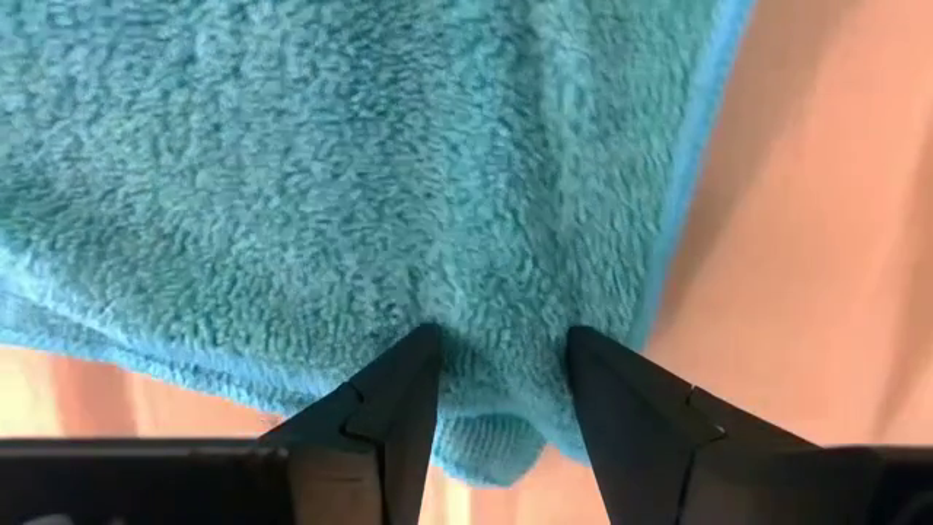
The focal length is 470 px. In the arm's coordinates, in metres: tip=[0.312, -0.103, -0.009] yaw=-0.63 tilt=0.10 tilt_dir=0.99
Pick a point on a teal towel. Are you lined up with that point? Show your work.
Teal towel: pixel (312, 174)
Where the gripper would land: (514, 349)
Offset right in the picture: about -0.043 m
Offset up in the picture: about 0.040 m
Picture right, in the arm's axes = (cos(yaw), sin(yaw)) = (cos(-0.63), sin(-0.63)) = (0.808, -0.589)
Picture up, in the arm's axes = (-sin(yaw), cos(yaw)) = (0.589, 0.808)
Move = offset right * picture right + offset up * picture up = -0.043 * (0.808, -0.589) + 0.040 * (0.589, 0.808) = (-0.011, 0.058) m
New position = tip + move = (0.312, -0.103) + (-0.011, 0.058) = (0.301, -0.045) m
Length of the move = sqrt((-0.011)^2 + 0.058^2) = 0.059 m
Lined up (within 0.02 m)? 0.059 >= 0.02, so no
